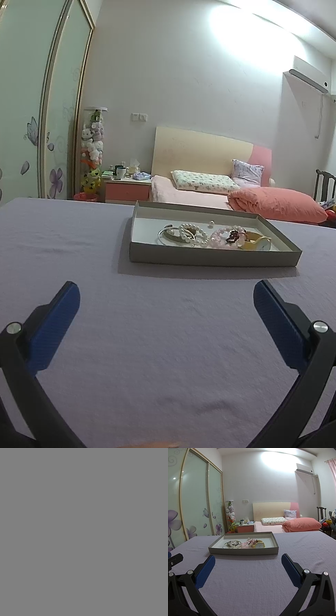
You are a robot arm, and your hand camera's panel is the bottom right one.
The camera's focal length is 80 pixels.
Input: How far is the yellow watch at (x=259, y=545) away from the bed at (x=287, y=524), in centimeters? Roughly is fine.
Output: 119 cm
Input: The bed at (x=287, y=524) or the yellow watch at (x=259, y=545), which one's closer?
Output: The yellow watch
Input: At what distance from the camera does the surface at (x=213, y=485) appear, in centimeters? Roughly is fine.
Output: 161 cm
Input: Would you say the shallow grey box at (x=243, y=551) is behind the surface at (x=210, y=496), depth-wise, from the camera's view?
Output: No
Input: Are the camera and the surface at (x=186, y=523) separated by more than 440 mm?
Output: Yes
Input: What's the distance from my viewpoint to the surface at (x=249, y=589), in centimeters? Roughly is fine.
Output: 17 cm
